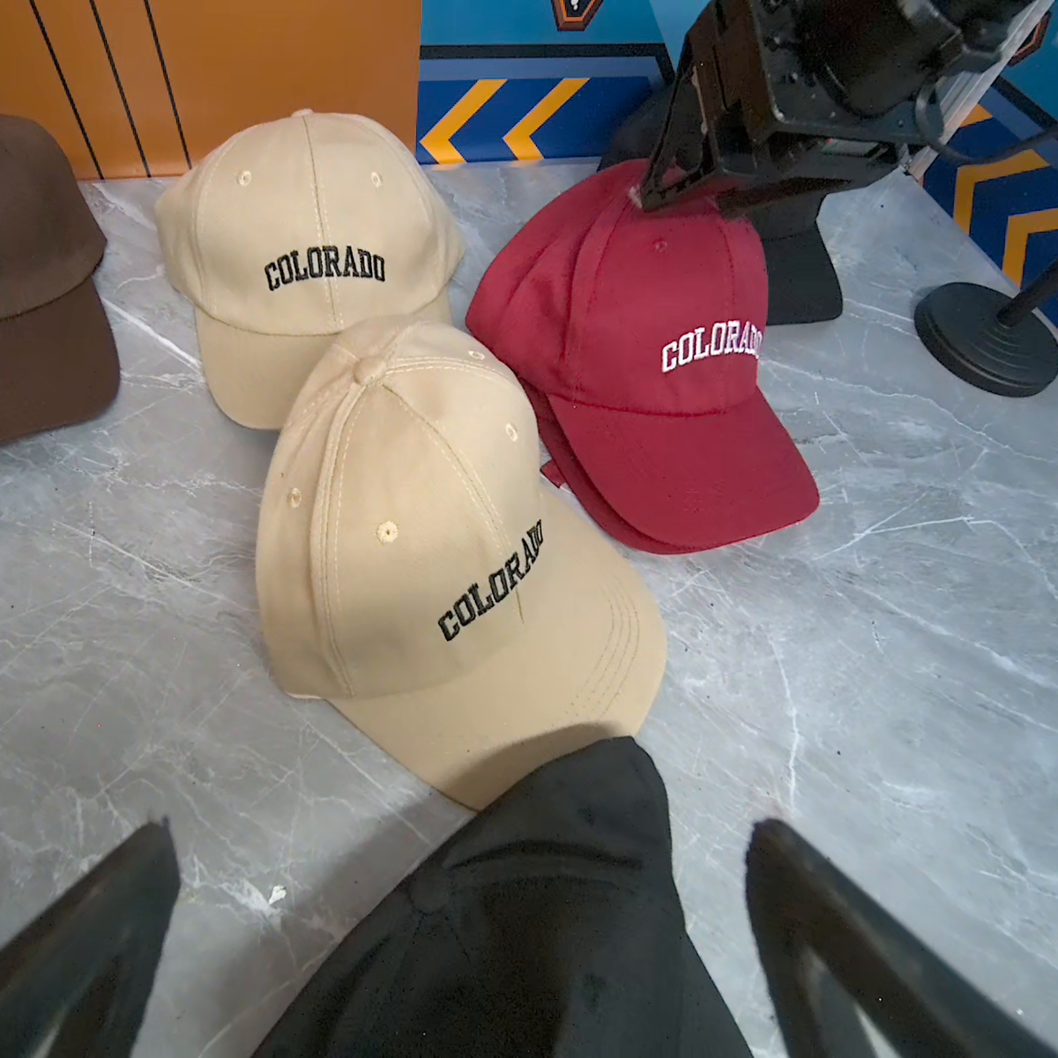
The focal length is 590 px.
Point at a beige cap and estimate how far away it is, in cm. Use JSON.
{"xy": [310, 236], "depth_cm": 37.1}
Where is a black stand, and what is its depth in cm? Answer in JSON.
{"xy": [987, 339], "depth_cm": 48.8}
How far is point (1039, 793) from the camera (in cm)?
33.2
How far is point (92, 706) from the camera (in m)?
0.295
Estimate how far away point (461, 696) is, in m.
0.305
